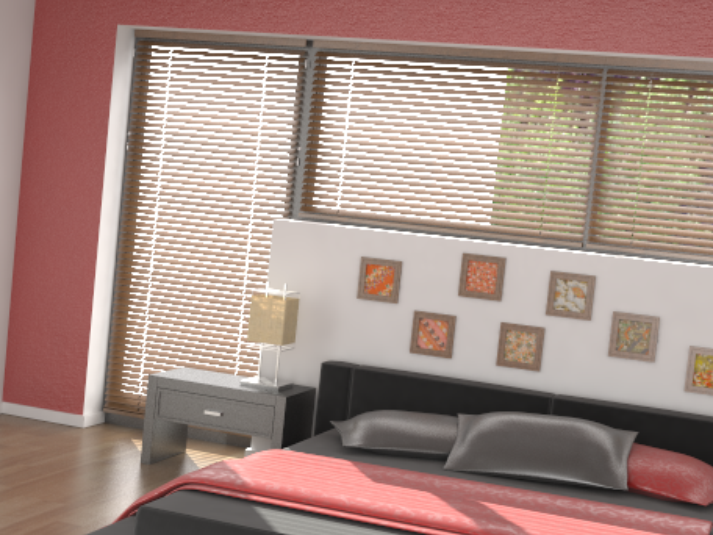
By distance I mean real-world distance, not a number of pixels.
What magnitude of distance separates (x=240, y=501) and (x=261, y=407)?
1.65 meters

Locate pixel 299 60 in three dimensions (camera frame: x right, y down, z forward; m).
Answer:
(-0.29, -1.04, 6.95)

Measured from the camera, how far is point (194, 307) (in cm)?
716

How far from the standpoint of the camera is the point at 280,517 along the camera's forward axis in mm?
4491

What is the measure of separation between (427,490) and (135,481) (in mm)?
1655

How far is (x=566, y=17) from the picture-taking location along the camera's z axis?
6.36 meters

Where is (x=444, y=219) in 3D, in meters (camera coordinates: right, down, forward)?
(0.43, -0.23, 6.81)

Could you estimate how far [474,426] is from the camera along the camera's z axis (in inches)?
225

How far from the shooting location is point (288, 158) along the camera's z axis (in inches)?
275

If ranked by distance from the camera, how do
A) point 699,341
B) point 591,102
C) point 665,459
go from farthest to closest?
point 591,102, point 699,341, point 665,459

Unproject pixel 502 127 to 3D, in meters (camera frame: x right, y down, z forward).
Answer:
(0.69, -0.66, 6.63)

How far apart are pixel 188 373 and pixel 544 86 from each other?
2174 millimetres

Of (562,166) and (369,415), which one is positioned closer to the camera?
(369,415)

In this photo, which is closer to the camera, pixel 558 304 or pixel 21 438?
pixel 558 304

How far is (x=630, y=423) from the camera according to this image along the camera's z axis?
19.8 feet

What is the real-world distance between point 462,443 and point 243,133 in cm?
220

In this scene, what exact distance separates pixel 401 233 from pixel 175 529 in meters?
2.48

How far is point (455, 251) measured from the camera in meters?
6.44

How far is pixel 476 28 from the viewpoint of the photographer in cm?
649

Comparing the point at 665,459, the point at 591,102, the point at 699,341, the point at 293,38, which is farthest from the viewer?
the point at 293,38

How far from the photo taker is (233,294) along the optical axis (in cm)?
711

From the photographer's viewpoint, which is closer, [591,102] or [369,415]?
[369,415]

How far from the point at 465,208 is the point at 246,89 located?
1.29 meters
